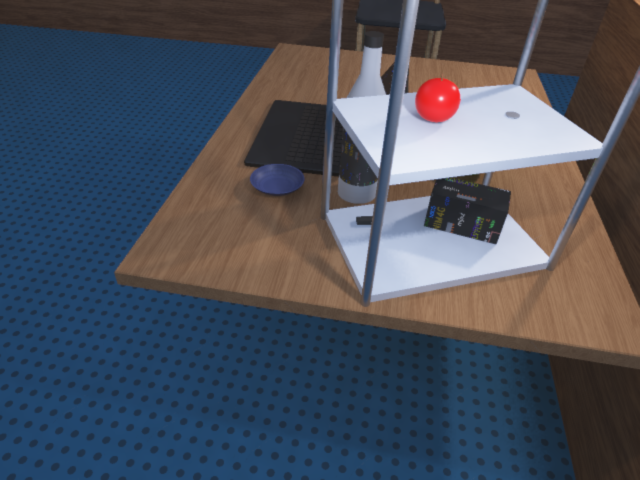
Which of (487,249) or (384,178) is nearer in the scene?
(384,178)

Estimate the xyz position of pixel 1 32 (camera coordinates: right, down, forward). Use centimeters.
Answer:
(-215.9, -140.6, 330.3)

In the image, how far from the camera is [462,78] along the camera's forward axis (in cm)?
142.8

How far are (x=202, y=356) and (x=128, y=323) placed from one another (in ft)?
0.87

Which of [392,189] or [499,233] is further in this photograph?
[392,189]

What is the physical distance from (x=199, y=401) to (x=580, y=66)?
3.09 metres

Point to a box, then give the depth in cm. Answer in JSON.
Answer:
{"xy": [468, 209], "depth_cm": 80.8}

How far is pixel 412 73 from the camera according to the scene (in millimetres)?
1441

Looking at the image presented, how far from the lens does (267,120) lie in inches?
45.22

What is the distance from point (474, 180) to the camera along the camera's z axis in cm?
101.0

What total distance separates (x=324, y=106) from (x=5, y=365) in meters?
1.11

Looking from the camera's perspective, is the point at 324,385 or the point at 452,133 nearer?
the point at 452,133

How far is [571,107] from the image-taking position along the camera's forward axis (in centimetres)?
153.9

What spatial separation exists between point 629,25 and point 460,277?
0.94 m

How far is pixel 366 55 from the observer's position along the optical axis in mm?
776

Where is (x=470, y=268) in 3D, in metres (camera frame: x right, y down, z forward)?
(0.242, 0.046, 0.783)

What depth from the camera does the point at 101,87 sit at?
2.71m

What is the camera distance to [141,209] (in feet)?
6.19
